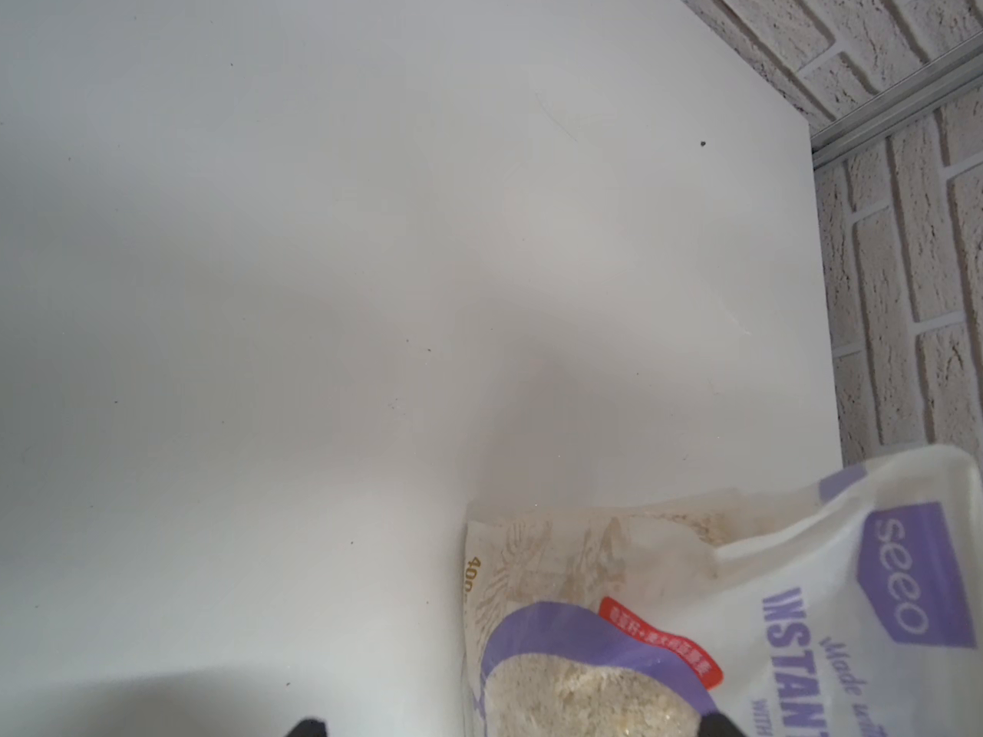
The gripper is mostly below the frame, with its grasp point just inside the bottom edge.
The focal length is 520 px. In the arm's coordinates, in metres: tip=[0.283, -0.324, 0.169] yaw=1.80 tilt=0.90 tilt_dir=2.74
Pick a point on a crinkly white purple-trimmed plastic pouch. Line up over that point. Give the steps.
Crinkly white purple-trimmed plastic pouch: at (813, 610)
Going straight down, the gripper lands at: (303, 634)
Gap right in the image ≈ 0.097 m
Gap up in the image ≈ 0.015 m
Image right, in the arm's axes = (cos(yaw), sin(yaw)) = (cos(1.80), sin(1.80)) = (-0.227, 0.974)
Image up, in the arm's axes = (-sin(yaw), cos(yaw)) = (-0.974, -0.227)
Move = gap right · image right + gap up · image up = 0.097 · (-0.227, 0.974) + 0.015 · (-0.974, -0.227) = (-0.037, 0.091) m
Target = tip + move = (0.283, -0.324) + (-0.037, 0.091) = (0.246, -0.233) m
Distance to move = √((-0.037)² + 0.091²) = 0.098 m
Lined up already (within 0.02 m)? 0.098 ≥ 0.02, so no
